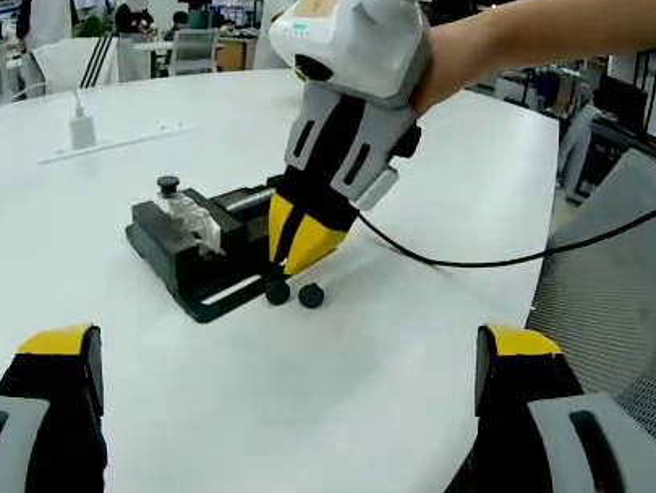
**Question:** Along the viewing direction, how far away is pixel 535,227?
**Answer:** Pixel 535,227 sits about 40.8 cm away.

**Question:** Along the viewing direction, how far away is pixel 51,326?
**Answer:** Pixel 51,326 sits about 17.8 cm away.

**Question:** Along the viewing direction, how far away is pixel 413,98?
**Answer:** Pixel 413,98 sits about 18.7 cm away.

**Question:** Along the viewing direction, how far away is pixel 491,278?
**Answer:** Pixel 491,278 sits about 30.8 cm away.

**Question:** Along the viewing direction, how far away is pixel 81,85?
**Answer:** Pixel 81,85 sits about 81.0 cm away.

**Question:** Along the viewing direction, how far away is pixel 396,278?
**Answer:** Pixel 396,278 sits about 29.4 cm away.

